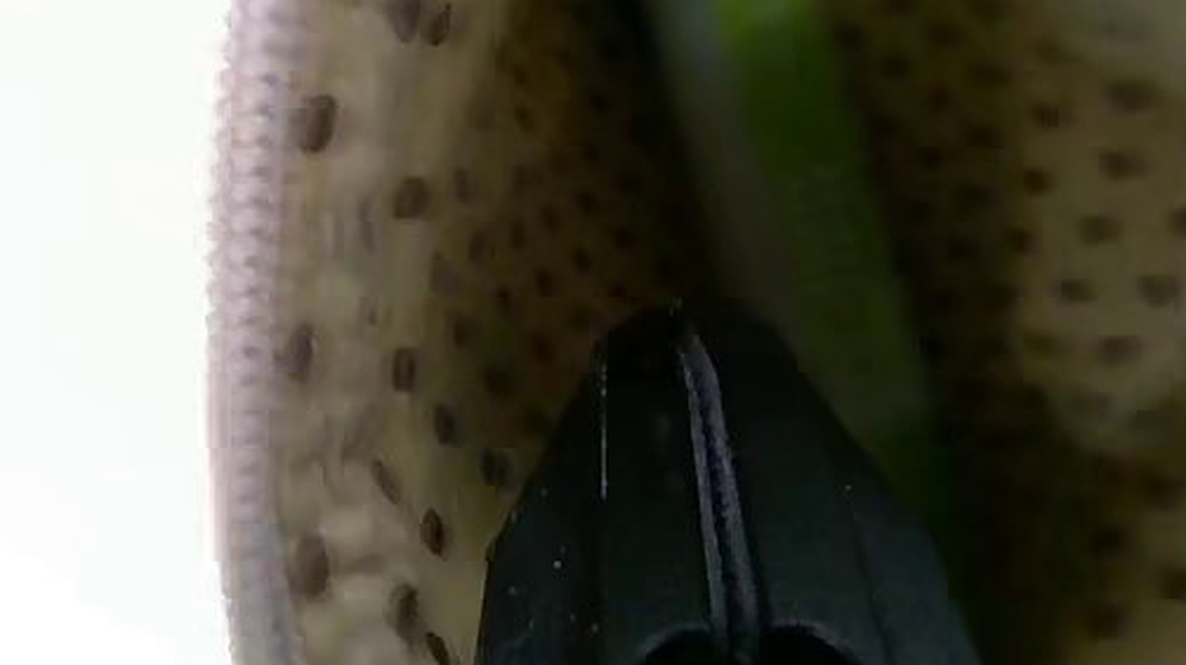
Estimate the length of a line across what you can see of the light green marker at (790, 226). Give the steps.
Physical span ≈ 2.3 cm
Endpoints: (713, 249), (878, 201)
Span in pixels = sqrt((878 - 713)^2 + (249 - 201)^2) = 172 px
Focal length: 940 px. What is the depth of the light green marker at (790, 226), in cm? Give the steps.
Depth = focal length * physical span / span in pixels = 940 * 2.3 / 172 = 12.6 cm
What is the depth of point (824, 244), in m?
0.120
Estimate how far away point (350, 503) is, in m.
0.071
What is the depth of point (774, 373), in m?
0.075
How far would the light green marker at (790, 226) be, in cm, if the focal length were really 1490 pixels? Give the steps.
Depth = focal length * physical span / span in pixels = 1490 * 2.3 / 172 = 19.9 cm
